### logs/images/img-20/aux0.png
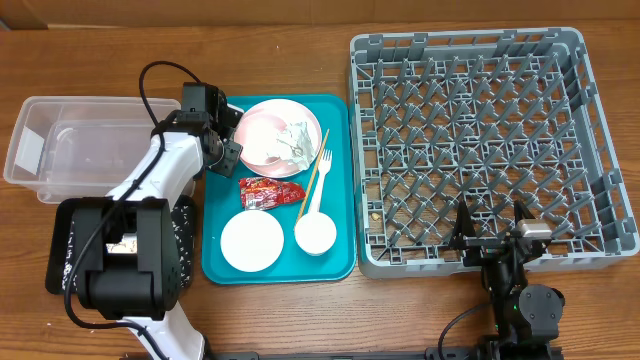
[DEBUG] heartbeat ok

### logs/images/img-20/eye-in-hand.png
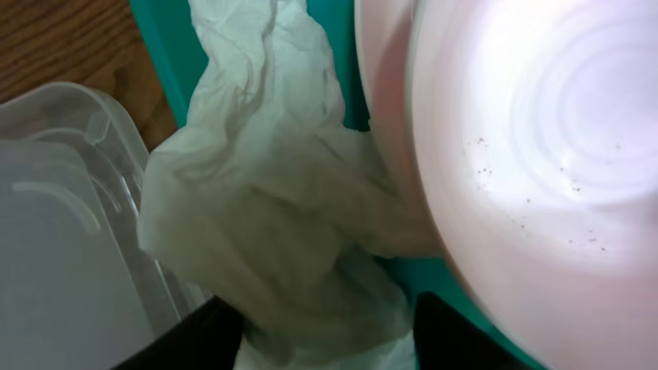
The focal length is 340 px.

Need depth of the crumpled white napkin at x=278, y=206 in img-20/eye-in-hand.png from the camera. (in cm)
9.1

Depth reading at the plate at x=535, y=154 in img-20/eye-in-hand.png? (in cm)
9.6

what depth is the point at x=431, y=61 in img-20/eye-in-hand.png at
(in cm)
8.7

